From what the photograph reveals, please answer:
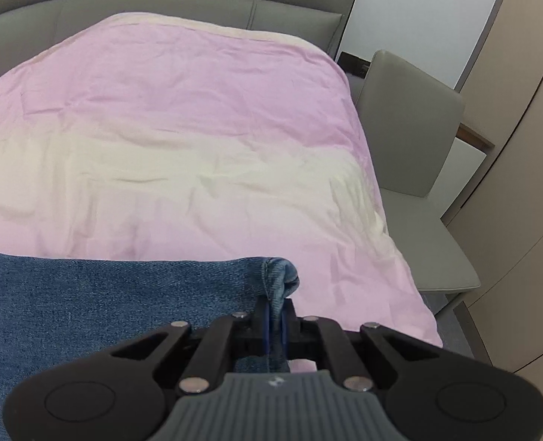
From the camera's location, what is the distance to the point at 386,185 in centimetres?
84.5

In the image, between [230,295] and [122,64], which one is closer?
[230,295]

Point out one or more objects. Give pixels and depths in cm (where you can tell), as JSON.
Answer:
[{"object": "wide bed", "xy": [190, 142], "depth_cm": 39.2}, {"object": "grey headboard", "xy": [161, 8]}, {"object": "grey upholstered chair", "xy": [411, 135], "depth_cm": 74.6}]

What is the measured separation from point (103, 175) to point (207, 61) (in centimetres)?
34.5

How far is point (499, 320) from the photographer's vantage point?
33.59 inches

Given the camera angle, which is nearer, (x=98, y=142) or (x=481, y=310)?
(x=98, y=142)

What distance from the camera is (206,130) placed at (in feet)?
1.37

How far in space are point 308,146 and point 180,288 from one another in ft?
1.11

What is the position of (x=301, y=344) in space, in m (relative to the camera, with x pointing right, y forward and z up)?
(0.010, 0.087, -0.042)

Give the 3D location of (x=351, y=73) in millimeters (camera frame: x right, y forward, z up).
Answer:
(342, 1062, 649)

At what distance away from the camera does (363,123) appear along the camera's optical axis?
2.351 feet

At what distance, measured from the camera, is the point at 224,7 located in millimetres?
652

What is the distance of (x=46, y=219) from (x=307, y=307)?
0.30 m

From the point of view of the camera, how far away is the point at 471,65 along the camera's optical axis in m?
1.02

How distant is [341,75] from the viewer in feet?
2.01

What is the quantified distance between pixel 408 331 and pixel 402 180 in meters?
0.69

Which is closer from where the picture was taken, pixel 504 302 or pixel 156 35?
pixel 156 35

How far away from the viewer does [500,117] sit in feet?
2.94
